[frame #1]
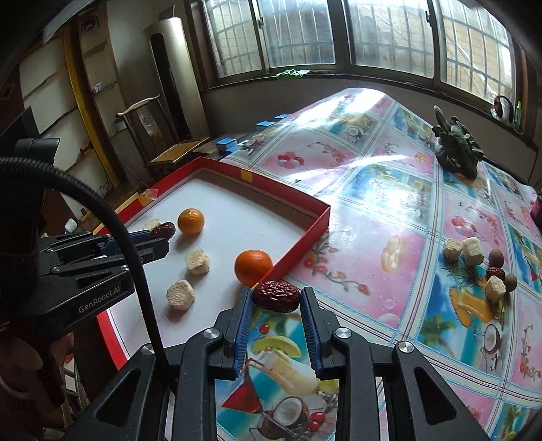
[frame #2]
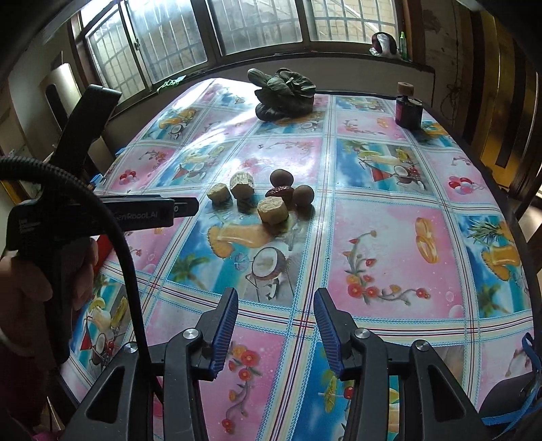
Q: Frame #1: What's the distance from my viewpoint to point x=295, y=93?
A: 1185 millimeters
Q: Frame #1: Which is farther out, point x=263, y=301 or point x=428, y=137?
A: point x=428, y=137
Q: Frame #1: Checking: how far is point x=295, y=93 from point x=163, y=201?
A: 1339 millimeters
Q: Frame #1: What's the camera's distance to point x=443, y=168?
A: 299 millimeters
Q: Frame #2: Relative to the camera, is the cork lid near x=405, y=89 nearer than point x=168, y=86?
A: yes
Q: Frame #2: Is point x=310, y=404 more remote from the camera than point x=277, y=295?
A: no
